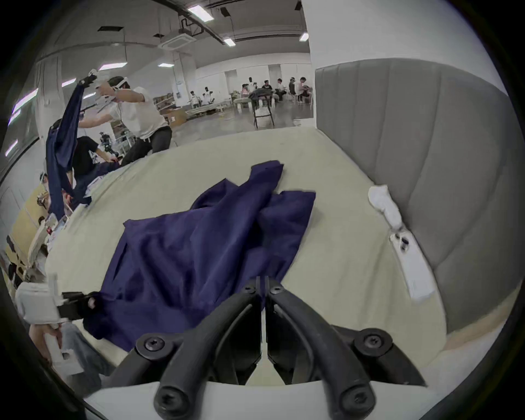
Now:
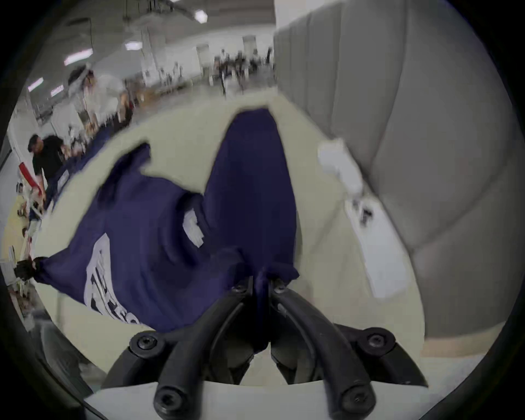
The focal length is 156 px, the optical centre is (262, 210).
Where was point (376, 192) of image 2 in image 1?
[410, 226]
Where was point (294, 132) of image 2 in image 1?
[345, 175]
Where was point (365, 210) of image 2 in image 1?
[403, 240]
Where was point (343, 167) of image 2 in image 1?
[388, 208]
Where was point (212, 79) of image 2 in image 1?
[240, 107]
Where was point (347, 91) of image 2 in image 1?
[391, 147]
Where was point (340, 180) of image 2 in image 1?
[385, 217]
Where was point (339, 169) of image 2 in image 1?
[385, 209]
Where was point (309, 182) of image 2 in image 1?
[365, 219]
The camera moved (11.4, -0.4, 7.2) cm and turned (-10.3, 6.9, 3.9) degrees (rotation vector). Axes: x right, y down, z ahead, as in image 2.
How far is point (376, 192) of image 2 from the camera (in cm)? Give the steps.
Match in image 1: (410, 226)
Lens distortion: too large to triangulate
Estimated depth ≈ 22.2 cm
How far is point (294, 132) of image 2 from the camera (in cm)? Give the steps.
Match in image 1: (345, 175)
Lens distortion: too large to triangulate
Estimated depth ≈ 36.4 cm
